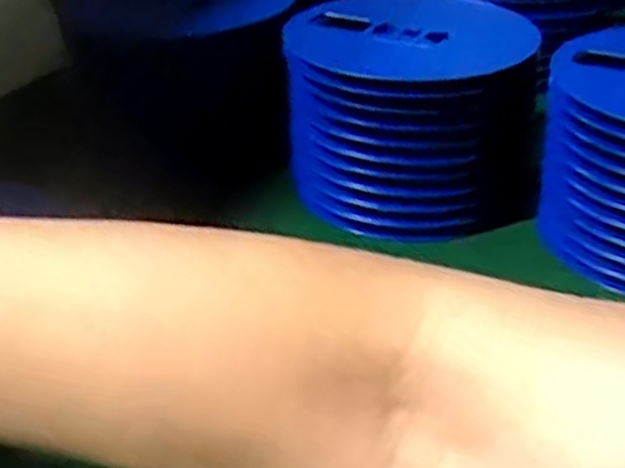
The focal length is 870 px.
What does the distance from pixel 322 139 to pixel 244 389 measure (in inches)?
14.28

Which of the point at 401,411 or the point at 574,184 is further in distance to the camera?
the point at 574,184

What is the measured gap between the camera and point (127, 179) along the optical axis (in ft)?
2.61

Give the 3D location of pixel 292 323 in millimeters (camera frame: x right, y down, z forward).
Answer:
(-5, 24, 237)

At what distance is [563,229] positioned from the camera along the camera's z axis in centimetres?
55.0

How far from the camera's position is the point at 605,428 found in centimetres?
21.9

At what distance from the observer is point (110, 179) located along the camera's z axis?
0.80 meters

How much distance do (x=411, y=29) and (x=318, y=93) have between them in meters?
0.09

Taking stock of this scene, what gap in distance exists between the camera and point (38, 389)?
0.822 feet

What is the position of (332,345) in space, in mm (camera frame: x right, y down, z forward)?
(5, 30, 237)

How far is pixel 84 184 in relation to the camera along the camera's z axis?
80.3cm

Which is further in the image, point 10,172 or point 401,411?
point 10,172

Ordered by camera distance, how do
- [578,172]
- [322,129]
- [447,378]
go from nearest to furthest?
[447,378] < [578,172] < [322,129]

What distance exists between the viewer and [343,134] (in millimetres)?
575

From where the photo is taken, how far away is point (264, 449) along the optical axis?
0.812ft

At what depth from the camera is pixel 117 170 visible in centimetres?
79.1

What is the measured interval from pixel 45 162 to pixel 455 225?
39.9 cm

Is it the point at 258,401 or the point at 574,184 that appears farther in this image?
the point at 574,184

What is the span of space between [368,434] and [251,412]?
33 millimetres

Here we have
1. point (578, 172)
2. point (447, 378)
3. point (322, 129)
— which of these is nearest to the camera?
point (447, 378)

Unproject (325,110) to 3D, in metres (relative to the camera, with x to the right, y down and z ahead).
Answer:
(0.008, -0.081, 0.575)

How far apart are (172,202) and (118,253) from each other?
1.827 feet

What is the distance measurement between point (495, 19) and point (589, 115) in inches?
7.30
